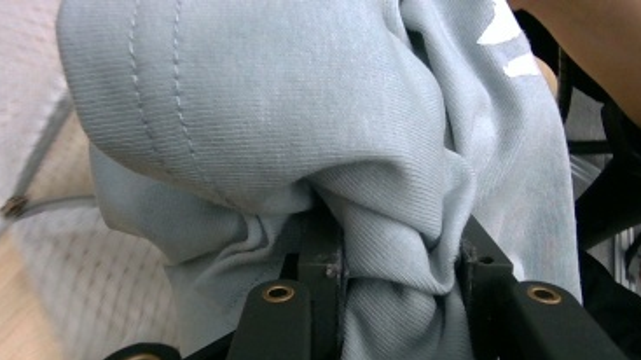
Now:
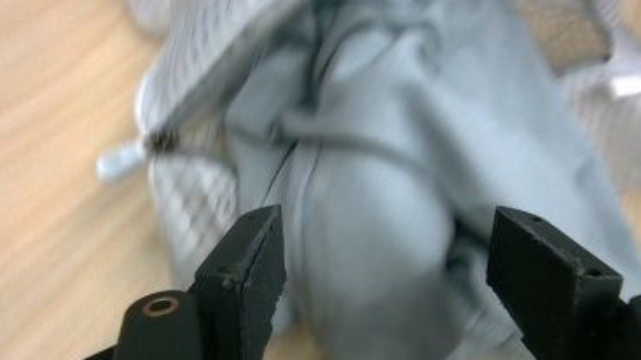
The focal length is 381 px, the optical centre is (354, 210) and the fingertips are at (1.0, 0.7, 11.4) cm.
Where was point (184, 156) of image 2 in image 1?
[36, 210]
